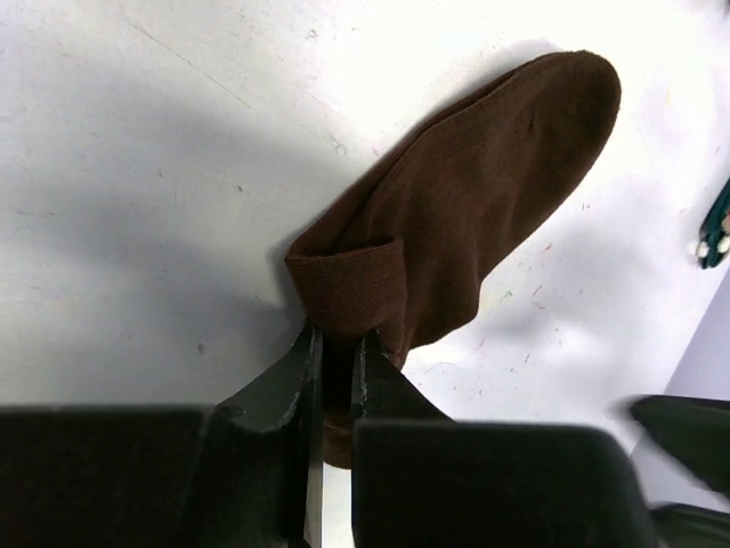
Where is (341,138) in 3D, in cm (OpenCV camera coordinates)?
(-0.7, -4.5, 14.4)

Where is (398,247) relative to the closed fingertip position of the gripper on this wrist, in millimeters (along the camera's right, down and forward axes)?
(18, -28, 3)

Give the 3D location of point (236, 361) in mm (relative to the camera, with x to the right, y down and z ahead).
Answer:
(-43, 28, 150)

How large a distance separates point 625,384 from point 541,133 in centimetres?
39.5

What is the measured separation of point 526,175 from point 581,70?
0.044 m

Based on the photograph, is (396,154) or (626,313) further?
(626,313)

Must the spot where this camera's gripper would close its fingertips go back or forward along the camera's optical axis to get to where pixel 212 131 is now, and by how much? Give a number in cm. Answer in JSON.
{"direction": "back", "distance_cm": 3.1}

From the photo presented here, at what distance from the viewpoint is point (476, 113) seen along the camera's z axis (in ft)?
0.521

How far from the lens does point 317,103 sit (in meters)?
0.135

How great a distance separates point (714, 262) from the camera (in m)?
0.475

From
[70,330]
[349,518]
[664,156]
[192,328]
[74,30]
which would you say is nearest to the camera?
[349,518]

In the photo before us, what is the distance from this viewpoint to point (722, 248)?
1.472 ft

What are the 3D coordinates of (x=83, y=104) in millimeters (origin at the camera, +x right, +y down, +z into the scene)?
(-63, -39, 99)

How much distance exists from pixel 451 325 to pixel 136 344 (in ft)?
0.397

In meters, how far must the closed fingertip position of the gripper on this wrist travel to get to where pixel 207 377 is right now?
0.048

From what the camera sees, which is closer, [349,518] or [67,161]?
[349,518]

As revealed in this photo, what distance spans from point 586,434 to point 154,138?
11.3cm

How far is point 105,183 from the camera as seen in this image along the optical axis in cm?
10.7

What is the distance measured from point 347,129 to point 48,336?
0.336 feet

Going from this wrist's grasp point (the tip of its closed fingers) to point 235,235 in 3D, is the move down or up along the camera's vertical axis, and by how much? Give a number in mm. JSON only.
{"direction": "up", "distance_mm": 30}

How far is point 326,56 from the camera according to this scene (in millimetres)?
131

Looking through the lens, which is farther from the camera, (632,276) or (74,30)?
(632,276)

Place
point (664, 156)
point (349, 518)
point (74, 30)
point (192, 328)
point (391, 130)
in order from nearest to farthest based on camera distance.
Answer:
point (349, 518) → point (74, 30) → point (192, 328) → point (391, 130) → point (664, 156)

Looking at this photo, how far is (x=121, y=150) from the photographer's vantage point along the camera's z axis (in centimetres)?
10.7

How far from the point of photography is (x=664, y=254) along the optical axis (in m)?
0.395

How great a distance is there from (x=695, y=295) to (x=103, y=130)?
0.624m

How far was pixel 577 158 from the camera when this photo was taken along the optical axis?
19.1 cm
